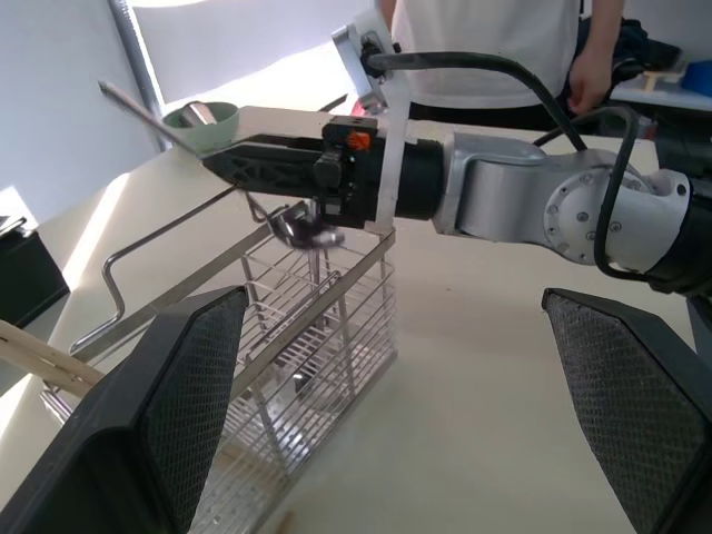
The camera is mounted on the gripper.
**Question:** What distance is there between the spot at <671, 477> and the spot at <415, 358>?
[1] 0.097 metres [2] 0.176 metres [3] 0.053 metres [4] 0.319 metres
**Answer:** [4] 0.319 metres

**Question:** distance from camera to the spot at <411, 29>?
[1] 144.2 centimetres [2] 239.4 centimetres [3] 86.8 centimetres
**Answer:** [3] 86.8 centimetres

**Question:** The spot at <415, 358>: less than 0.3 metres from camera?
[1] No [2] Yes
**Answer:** [1] No

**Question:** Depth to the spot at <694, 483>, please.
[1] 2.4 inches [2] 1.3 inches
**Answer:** [1] 2.4 inches

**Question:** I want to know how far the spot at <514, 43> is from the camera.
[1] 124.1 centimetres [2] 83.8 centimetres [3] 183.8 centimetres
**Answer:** [2] 83.8 centimetres

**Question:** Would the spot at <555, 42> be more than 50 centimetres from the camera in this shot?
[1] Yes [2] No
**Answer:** [1] Yes

